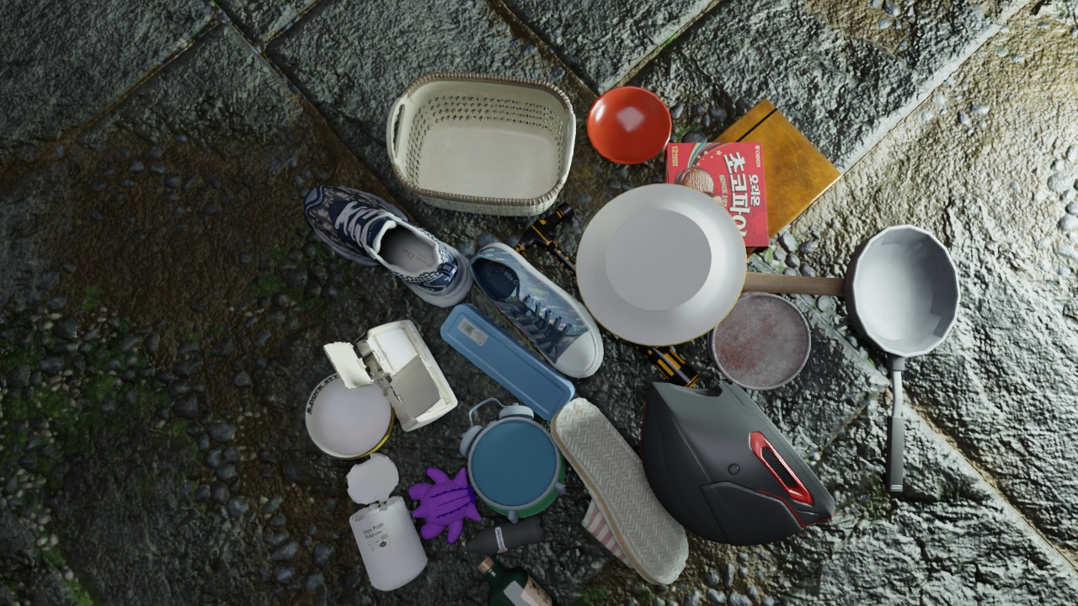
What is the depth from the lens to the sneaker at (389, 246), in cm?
105.6
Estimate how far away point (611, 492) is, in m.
0.97
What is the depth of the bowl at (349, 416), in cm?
103.8
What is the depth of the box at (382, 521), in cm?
101.1
